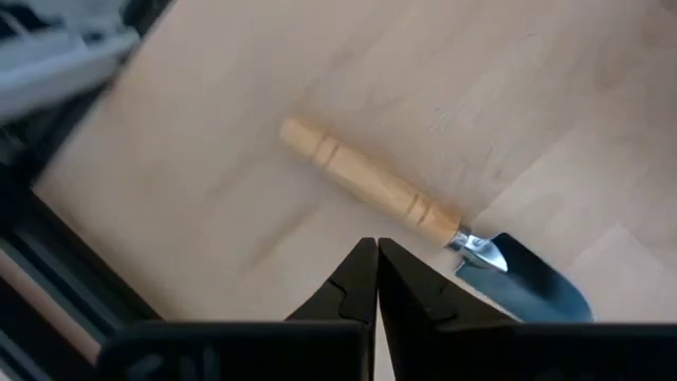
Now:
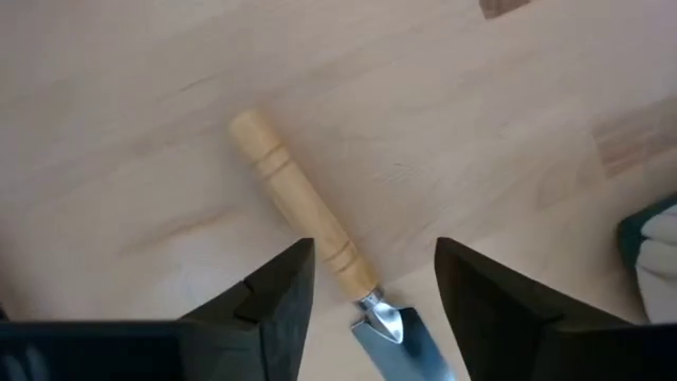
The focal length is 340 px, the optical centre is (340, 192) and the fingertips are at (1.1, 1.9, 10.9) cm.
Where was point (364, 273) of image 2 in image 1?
[443, 216]
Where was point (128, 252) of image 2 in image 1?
[248, 267]
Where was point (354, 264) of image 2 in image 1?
[430, 211]
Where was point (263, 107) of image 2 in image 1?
[301, 109]
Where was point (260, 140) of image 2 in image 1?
[308, 136]
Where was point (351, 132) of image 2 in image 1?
[384, 97]
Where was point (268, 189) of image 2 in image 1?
[330, 175]
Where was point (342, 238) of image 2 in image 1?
[410, 193]
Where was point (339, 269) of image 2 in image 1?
[418, 220]
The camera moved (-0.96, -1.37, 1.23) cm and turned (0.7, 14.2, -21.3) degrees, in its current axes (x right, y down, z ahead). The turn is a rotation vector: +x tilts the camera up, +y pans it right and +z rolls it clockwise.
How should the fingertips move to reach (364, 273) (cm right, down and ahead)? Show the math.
Match in image 1: (443, 216)
Lens distortion: small
With the camera's turn undone = (443, 216) rotated by (-0.7, -14.2, 21.3) degrees = (342, 238)
Shift in y = 238 - 273 = -35 px
Pixels from centre = 238 - 192 = 46 px
Depth = (focal length · move down - pixels from centre · move ahead) / shift = (340 · (-1.37) - 46 · 1.23) / (-35) = (-465.8 - 56.58) / (-35) = -522.38 / (-35) = 14.9 cm
Right of the camera = (x - centre x) · depth / focal length = (364 - 340) · 14.9 / 340 = 1.1 cm
Down from the camera = (y - centre y) · depth / focal length = (273 - 192) · 14.9 / 340 = 3.5 cm
Offset = (right, down, depth) - fingertips = (1.1, 3.5, 14.9) - (1.1, 1.9, 10.9) = (0.0, 1.6, 4.0) cm
If I closed now, would that point be between the fingertips? no
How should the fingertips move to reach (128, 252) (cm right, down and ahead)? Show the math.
Match in image 1: (248, 267)
Lens distortion: small
With the camera's turn undone = (248, 267) rotated by (-0.7, -14.2, 21.3) degrees = (125, 220)
Shift in y = 220 - 252 = -32 px
Pixels from centre = 220 - 192 = 28 px
Depth = (focal length · move down - pixels from centre · move ahead) / shift = (340 · (-1.37) - 28 · 1.23) / (-32) = (-465.8 - 34.44) / (-32) = -500.24 / (-32) = 15.6 cm
Right of the camera = (x - centre x) · depth / focal length = (128 - 340) · 15.6 / 340 = -9.7 cm
Down from the camera = (y - centre y) · depth / focal length = (252 - 192) · 15.6 / 340 = 2.8 cm
Offset = (right, down, depth) - fingertips = (-9.7, 2.8, 15.6) - (1.1, 1.9, 10.9) = (-10.8, 0.9, 4.7) cm
If I closed now, would that point be between the fingertips? no
